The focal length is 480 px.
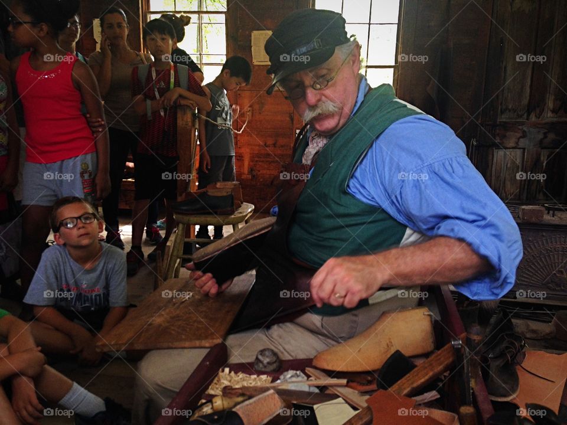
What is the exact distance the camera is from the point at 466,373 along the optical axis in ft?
3.43

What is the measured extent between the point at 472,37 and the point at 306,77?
18.6 feet

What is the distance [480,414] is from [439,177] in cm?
58

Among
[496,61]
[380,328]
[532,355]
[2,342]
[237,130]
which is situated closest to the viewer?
[380,328]

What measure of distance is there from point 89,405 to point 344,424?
153 cm

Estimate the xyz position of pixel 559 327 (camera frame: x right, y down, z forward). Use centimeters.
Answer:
(189, 79, 327)

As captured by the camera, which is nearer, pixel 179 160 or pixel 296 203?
pixel 296 203

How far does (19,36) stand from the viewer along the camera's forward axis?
2.72 metres

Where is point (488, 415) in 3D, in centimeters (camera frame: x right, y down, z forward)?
(46, 46, 107)

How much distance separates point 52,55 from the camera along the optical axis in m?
2.84

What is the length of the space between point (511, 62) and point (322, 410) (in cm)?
510

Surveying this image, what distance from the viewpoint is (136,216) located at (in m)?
4.27

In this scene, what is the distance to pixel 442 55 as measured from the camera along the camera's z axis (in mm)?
6316

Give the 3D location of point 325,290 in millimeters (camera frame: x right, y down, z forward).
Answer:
(94, 174, 1061)

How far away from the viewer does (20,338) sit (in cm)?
208

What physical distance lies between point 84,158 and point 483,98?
458 centimetres

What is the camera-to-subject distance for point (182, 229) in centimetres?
352

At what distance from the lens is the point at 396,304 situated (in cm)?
164

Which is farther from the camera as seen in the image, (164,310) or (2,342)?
(2,342)

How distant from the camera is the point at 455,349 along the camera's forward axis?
1.10 metres

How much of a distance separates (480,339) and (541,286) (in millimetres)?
2970

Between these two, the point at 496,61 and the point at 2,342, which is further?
the point at 496,61

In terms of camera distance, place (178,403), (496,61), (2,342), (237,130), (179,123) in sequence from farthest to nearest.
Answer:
1. (237,130)
2. (496,61)
3. (179,123)
4. (2,342)
5. (178,403)
